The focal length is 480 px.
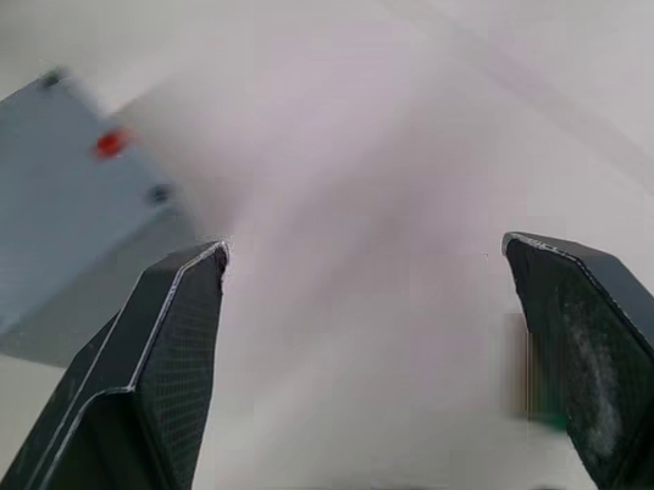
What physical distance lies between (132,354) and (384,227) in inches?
4.66

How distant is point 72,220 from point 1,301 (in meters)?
0.027

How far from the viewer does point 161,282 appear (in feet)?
0.243

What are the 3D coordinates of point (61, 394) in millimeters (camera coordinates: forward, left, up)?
(60, 33, -19)

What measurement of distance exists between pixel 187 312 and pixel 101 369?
0.056 ft

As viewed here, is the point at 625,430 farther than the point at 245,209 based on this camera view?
No

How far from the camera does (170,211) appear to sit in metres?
0.134

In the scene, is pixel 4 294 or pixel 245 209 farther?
pixel 245 209

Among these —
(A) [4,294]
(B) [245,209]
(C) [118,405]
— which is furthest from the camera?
(B) [245,209]

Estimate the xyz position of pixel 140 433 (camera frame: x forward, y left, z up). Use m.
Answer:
(0.061, 0.024, -0.024)

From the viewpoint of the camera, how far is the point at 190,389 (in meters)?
0.075

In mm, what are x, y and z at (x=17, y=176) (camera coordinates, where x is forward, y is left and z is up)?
(136, 89, 20)

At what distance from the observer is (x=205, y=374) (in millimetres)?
84

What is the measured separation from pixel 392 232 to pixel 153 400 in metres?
0.118

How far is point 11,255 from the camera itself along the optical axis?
126 mm

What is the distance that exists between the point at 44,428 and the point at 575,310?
0.075m

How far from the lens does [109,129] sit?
140 millimetres

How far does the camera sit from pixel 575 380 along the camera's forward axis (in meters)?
0.074

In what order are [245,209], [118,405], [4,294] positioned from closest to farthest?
[118,405] → [4,294] → [245,209]

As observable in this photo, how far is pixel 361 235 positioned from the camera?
6.66 inches

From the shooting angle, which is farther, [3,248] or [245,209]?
[245,209]

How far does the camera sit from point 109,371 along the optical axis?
0.061 meters

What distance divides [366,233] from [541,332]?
8.9 cm
